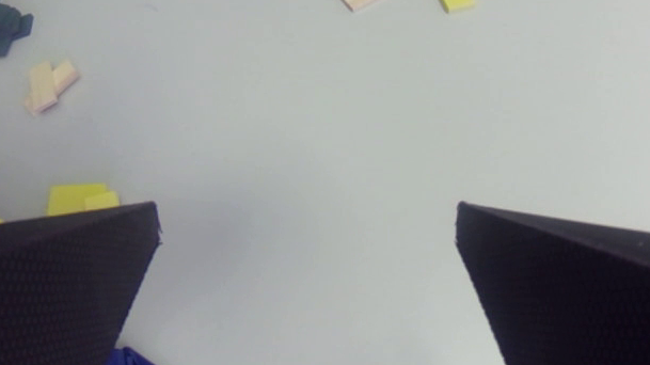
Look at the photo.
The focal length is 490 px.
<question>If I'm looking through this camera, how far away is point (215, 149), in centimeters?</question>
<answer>28.9 cm from the camera.</answer>
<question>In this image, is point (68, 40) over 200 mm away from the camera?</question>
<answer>yes</answer>
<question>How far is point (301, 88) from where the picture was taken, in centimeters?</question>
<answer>I'd estimate 30.0 cm.</answer>
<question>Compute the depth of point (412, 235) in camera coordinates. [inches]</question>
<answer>It's roughly 10.3 in from the lens.</answer>
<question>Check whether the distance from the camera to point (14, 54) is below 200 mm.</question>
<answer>no</answer>
